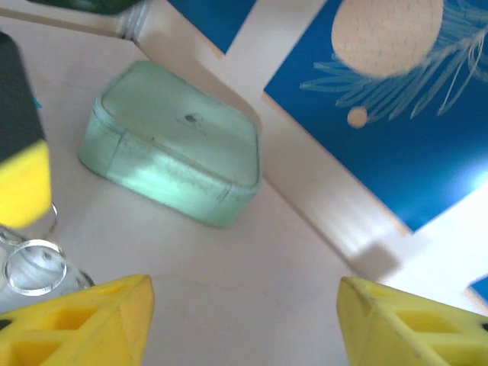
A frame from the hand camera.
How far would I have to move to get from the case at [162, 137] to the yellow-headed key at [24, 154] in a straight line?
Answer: roughly 298 mm
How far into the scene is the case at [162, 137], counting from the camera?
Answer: roughly 395 mm
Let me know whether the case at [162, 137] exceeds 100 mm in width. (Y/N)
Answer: Y
